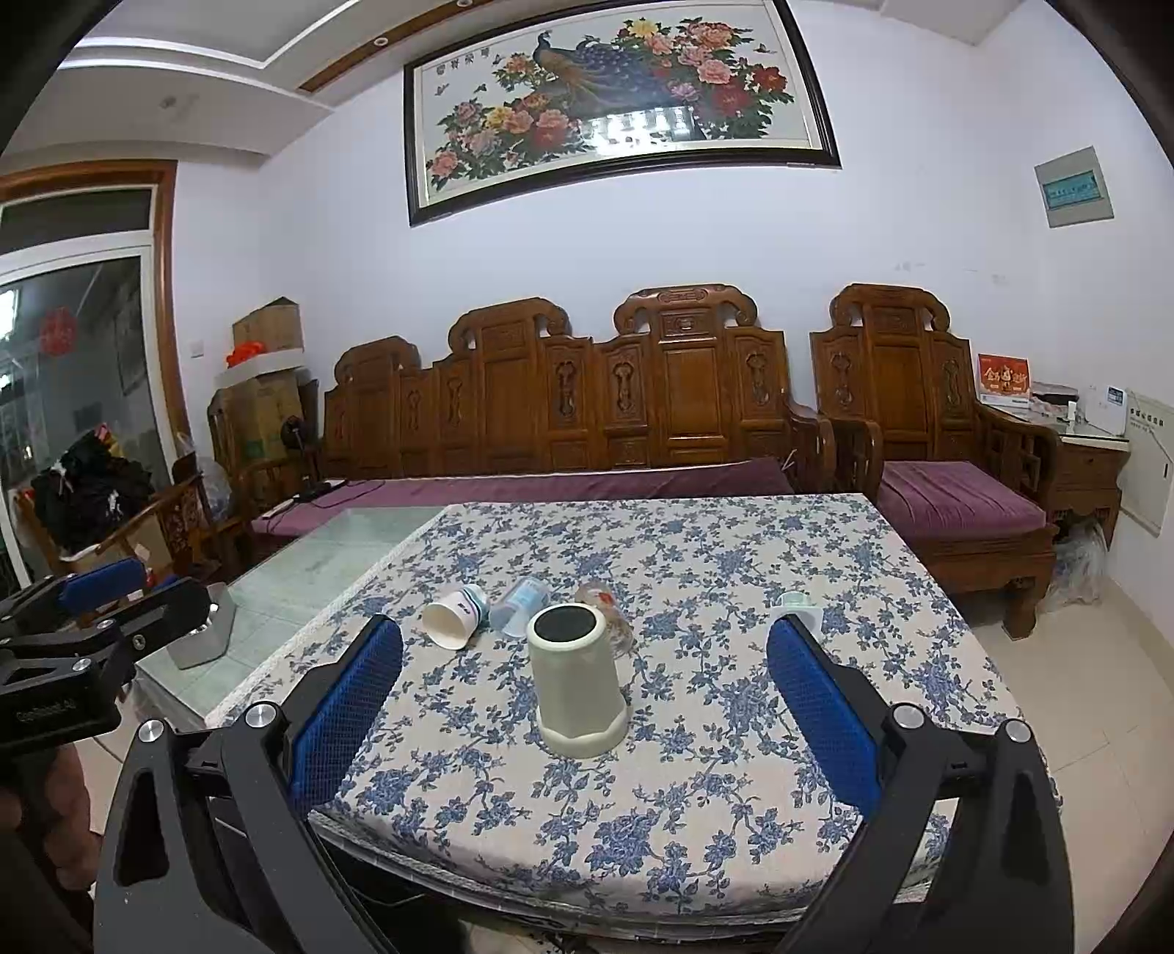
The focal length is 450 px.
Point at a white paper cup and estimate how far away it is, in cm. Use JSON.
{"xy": [450, 617], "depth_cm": 55.0}
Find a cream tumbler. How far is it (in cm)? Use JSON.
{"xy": [577, 684], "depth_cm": 35.4}
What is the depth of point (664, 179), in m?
1.39
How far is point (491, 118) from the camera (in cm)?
141.2
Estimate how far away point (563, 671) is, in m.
0.35
